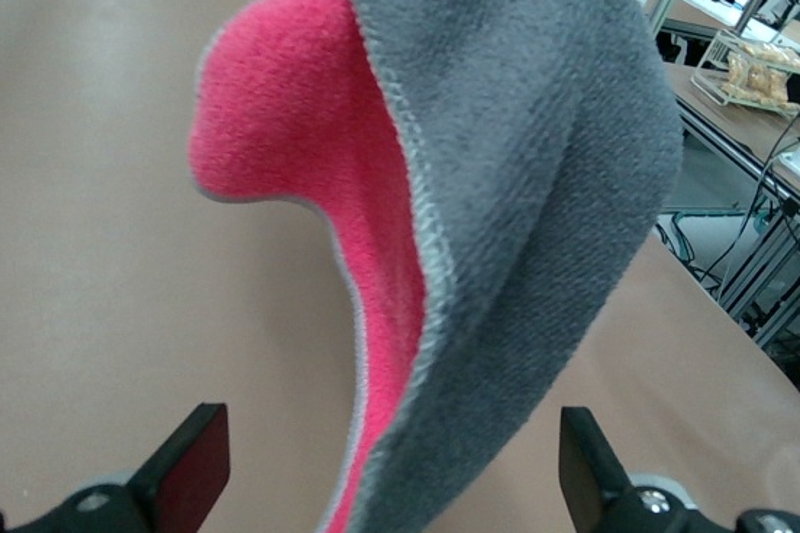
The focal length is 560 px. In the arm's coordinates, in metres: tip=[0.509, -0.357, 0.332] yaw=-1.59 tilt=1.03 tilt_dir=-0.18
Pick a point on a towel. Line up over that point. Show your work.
Towel: pixel (500, 212)
Spot straight below the gripper: (396, 415)
Offset right in the image ~ 0.007 m
Offset up in the image ~ 0.003 m
Image right, in the arm's axes = (cos(yaw), sin(yaw)) = (cos(-1.59), sin(-1.59)) = (-0.019, -1.000)
Image up, in the arm's axes = (-sin(yaw), cos(yaw)) = (1.000, -0.019)
Move = offset right * image right + offset up * image up = 0.007 * (-0.019, -1.000) + 0.003 * (1.000, -0.019) = (0.003, -0.007) m
Target = tip + move = (0.509, -0.357) + (0.003, -0.007) = (0.512, -0.364) m
Distance to move = sqrt(0.003**2 + (-0.007)**2) = 0.008 m
Lined up before the move (within 0.02 m)? 0.008 < 0.02, so yes
